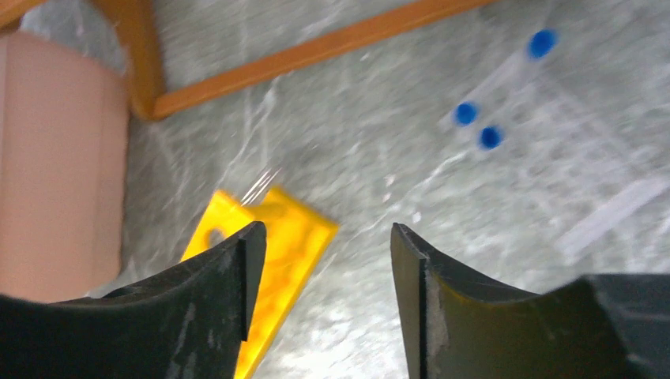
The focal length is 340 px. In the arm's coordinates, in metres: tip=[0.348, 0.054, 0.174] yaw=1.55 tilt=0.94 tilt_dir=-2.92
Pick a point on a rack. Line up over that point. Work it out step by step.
Rack: pixel (328, 238)
Where the gripper would land: (393, 214)
Offset right in the picture ≈ -0.059 m
Offset up in the picture ≈ -0.022 m
Picture right, in the arm's axes = (cos(yaw), sin(yaw)) = (cos(1.55), sin(1.55)) = (0.021, 1.000)
Picture up, in the arm's axes = (-sin(yaw), cos(yaw)) = (-1.000, 0.021)
Move = offset right × picture right + offset up × picture up = -0.059 × (0.021, 1.000) + (-0.022) × (-1.000, 0.021) = (0.021, -0.059) m
Target = tip + move = (0.348, 0.054) + (0.021, -0.059) = (0.369, -0.005) m
Length of the move = √(0.021² + (-0.059)²) = 0.063 m
Lined up to begin with (within 0.02 m)? 0.063 ≥ 0.02, so no
